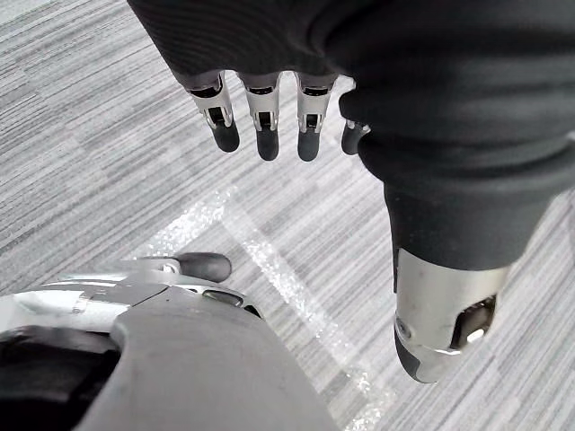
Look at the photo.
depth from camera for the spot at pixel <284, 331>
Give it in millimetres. roughly 581 mm
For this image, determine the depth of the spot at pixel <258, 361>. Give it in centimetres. roughly 15 cm
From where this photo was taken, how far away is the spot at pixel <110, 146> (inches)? roughly 21 in
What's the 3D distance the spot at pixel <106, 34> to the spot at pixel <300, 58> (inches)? roughly 27 in
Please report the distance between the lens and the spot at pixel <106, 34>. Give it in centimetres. roughly 55 cm
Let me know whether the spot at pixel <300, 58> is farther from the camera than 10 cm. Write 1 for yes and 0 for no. 0
